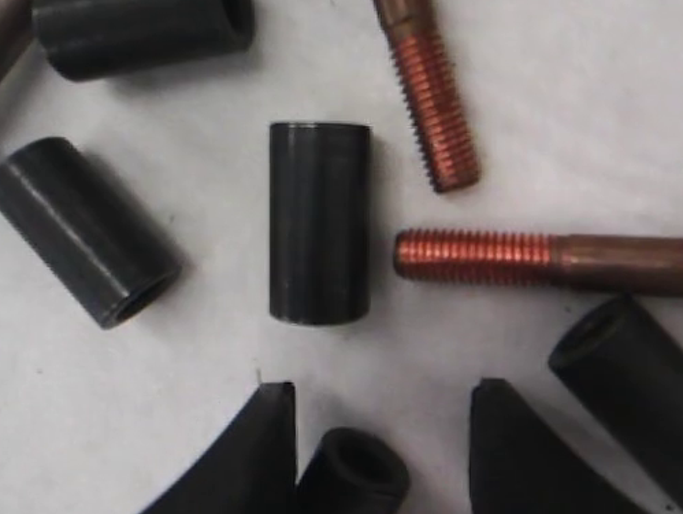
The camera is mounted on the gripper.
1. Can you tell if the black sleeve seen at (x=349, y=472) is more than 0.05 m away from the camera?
yes
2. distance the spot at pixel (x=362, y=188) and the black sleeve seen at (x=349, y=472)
It's about 0.047 m.
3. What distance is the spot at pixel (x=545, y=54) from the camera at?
Maybe 0.109 m.
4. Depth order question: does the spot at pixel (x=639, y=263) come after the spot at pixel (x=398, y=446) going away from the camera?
no
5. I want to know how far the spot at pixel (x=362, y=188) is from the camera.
It's about 0.111 m away.
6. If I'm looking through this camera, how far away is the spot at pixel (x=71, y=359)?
The spot at pixel (x=71, y=359) sits about 0.142 m away.
